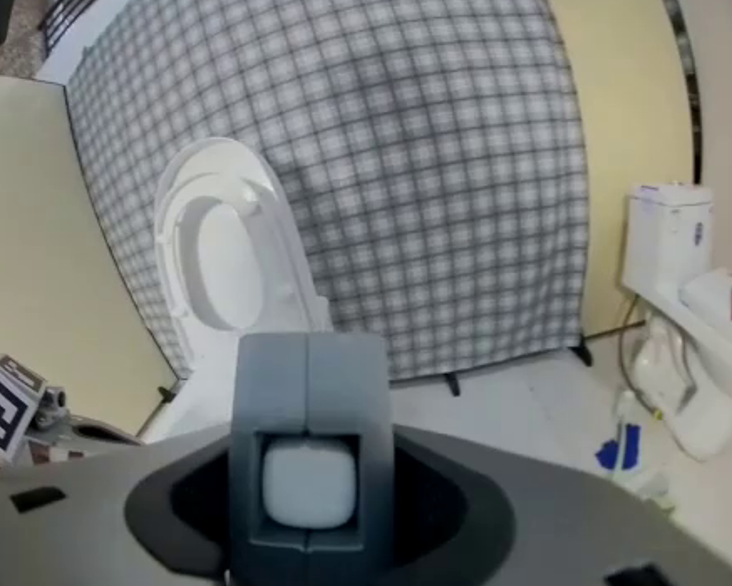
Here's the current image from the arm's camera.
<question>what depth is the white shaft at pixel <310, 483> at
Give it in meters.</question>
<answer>0.063 m</answer>
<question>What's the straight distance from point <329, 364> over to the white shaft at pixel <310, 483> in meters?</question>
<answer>0.037 m</answer>
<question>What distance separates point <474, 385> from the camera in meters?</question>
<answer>0.912 m</answer>
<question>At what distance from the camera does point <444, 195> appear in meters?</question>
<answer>0.674 m</answer>
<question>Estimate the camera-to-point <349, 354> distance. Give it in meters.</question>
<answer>0.083 m</answer>
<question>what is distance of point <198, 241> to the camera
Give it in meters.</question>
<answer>0.527 m</answer>
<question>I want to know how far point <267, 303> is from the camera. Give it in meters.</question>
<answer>0.507 m</answer>
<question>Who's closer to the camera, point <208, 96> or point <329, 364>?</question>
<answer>Point <329, 364></answer>
